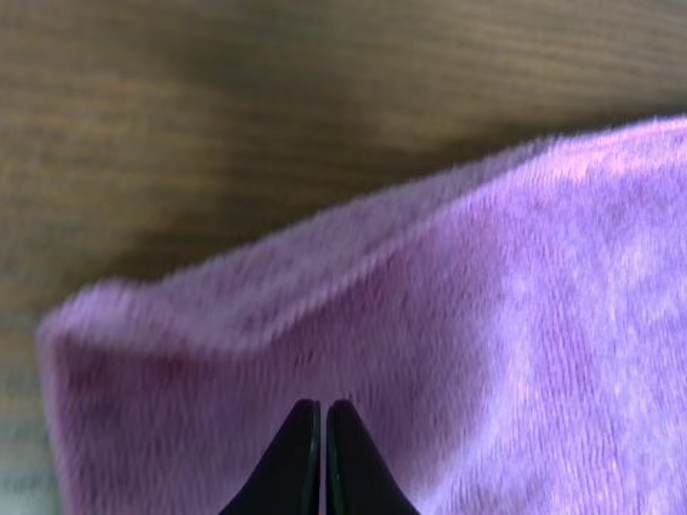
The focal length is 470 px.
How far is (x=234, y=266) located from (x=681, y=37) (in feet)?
0.666

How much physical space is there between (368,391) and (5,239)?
3.65 inches

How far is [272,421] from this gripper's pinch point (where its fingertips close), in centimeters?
2.1

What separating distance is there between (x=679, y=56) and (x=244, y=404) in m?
0.210

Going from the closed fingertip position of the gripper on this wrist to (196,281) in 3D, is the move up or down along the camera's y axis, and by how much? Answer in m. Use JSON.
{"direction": "up", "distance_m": 0.028}

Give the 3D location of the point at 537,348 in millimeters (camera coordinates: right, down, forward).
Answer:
(58, 27, 142)

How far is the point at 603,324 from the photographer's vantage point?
0.500 ft

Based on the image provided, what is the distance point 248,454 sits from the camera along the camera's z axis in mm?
109

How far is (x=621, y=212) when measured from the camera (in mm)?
163

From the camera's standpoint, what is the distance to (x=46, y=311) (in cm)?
10.0

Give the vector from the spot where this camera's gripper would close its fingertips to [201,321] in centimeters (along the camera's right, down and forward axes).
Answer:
(-2.5, -2.0, 0.4)

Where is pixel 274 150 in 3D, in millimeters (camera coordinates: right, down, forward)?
(-19, -29, 124)

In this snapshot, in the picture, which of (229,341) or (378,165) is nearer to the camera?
(229,341)

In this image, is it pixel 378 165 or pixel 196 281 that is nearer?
pixel 196 281

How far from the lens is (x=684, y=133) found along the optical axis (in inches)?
6.83

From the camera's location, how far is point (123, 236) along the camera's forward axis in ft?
0.355

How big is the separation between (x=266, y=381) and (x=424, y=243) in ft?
0.187

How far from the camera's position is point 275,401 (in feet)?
0.370

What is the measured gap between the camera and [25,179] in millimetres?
102

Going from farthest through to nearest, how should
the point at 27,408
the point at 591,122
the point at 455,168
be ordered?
the point at 591,122 > the point at 455,168 > the point at 27,408

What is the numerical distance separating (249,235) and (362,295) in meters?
0.033

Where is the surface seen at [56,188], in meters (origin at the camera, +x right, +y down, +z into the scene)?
(-0.067, -0.016, 0.105)

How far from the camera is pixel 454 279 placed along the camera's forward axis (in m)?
0.132

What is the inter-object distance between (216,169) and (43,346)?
0.057 meters

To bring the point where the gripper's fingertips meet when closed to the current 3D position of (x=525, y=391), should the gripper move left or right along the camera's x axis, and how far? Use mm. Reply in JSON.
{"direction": "right", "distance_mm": 58}

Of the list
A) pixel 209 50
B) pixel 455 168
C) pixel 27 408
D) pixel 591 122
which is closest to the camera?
pixel 27 408
